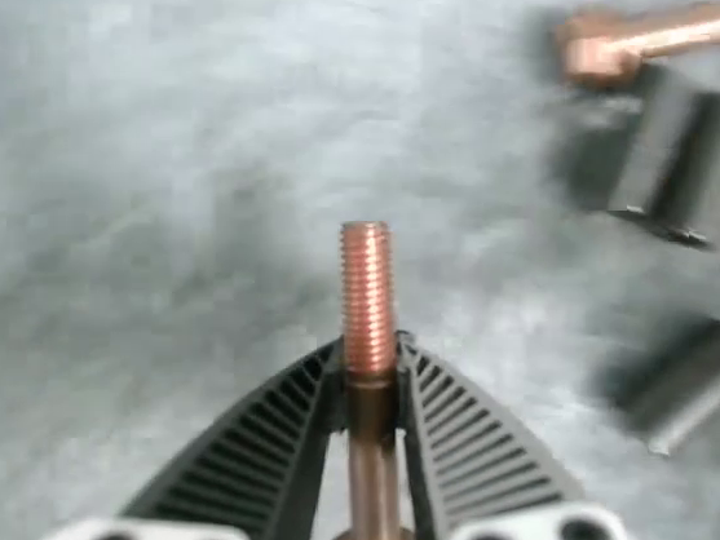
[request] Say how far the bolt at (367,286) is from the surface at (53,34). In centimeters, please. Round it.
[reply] Around 12 cm
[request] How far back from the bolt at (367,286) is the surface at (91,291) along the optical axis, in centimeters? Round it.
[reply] Around 5 cm
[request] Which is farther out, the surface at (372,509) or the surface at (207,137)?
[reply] The surface at (207,137)
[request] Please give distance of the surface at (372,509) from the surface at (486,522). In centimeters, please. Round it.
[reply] Around 5 cm
